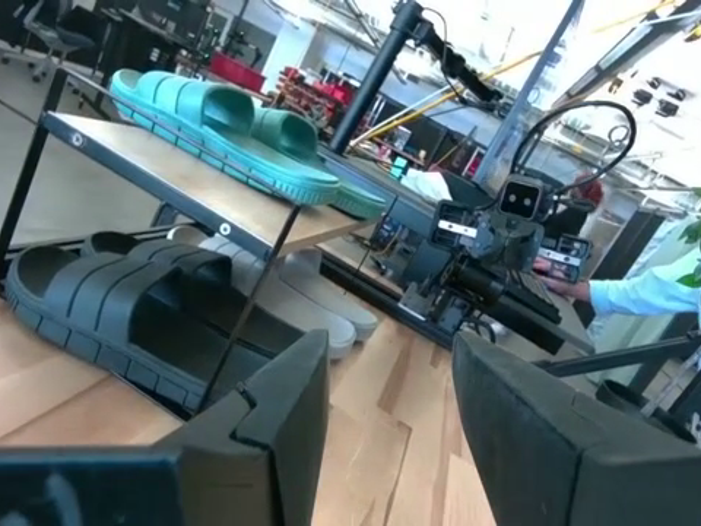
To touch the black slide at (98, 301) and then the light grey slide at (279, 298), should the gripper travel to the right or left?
Right.
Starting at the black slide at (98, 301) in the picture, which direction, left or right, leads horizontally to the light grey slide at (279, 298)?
Right.
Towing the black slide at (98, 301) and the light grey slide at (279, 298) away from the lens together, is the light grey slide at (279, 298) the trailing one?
No.
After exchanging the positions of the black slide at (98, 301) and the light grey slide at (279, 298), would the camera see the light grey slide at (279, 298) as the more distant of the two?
No.
